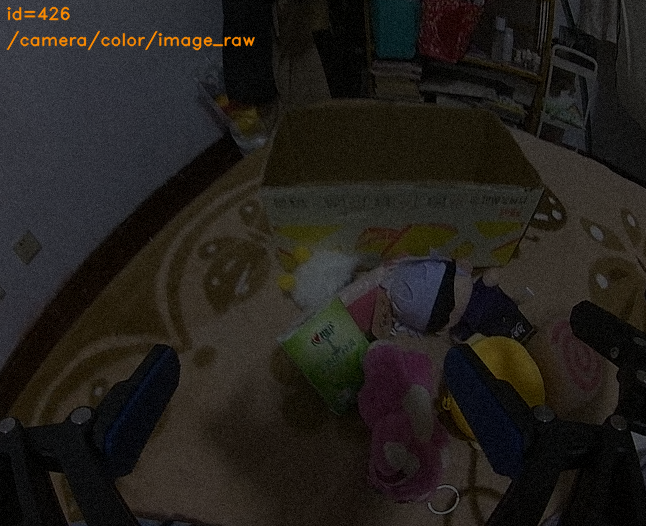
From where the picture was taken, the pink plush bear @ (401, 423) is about 173 millimetres away.
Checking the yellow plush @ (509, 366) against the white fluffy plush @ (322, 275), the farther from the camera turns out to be the white fluffy plush.
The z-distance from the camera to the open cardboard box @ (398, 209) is 240 millimetres.
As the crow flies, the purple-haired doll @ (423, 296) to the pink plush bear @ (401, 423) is 95 millimetres.
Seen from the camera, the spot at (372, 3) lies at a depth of 804 millimetres.
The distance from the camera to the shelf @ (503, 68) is 828 millimetres.
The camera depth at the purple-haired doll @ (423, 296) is 224 millimetres.
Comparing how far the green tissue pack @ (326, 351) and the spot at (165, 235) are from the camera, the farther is the spot at (165, 235).
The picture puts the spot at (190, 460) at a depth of 202 millimetres.
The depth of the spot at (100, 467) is 44 millimetres.
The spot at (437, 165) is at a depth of 362 millimetres.
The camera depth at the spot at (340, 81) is 1107 millimetres.
